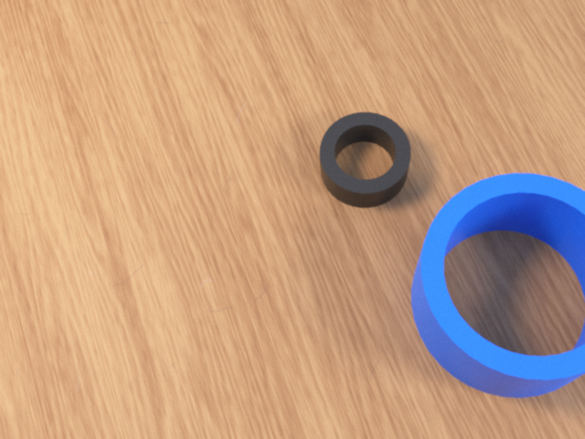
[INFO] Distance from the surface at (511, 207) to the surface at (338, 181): 0.09 metres
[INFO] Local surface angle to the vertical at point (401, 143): 90 degrees
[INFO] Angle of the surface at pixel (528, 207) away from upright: 0 degrees
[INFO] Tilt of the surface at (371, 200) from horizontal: 90 degrees
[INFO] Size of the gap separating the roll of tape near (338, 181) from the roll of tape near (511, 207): 0.03 metres
